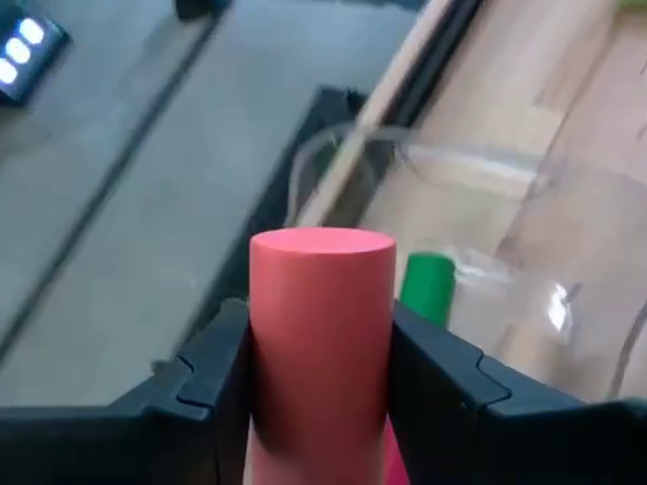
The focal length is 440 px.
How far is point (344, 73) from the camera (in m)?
1.474
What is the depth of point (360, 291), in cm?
7.8
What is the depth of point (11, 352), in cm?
160.3
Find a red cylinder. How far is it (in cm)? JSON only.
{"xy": [320, 267], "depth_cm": 7.6}
